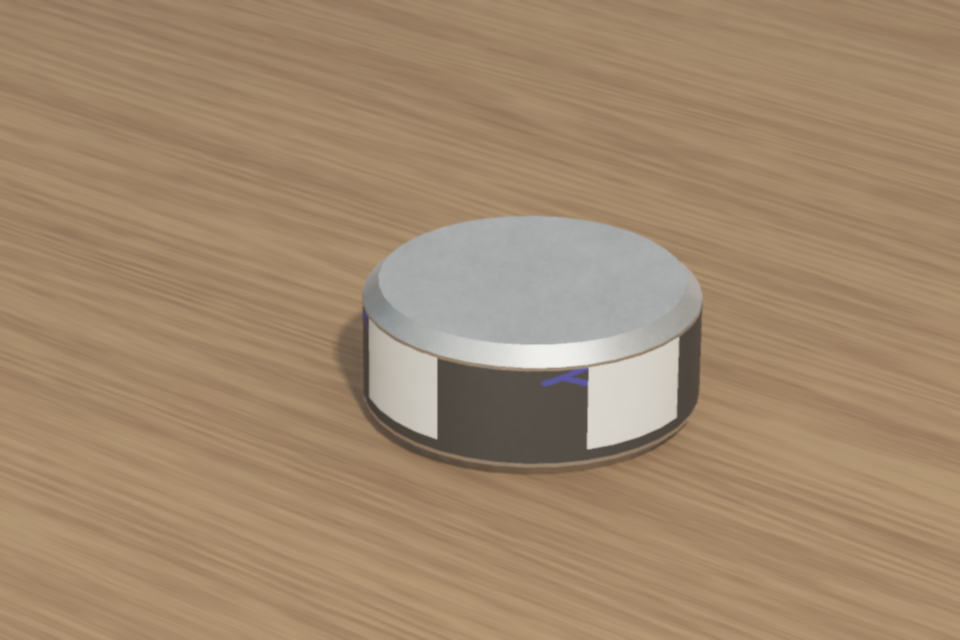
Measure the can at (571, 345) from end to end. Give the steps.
Physical size: about 8.3 cm
Opposite edges: (363, 345), (700, 345)
Apparent size = 700 - 363 = 337 px
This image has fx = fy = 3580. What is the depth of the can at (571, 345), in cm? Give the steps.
Depth = focal length * physical size / apparent size = 3580 * 8.3 / 337 = 88.2 cm
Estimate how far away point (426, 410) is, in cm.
87.2
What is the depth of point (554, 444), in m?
0.866
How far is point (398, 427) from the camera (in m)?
0.881
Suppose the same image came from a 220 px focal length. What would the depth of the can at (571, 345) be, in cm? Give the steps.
Depth = focal length * physical size / apparent size = 220 * 8.3 / 337 = 5.4 cm
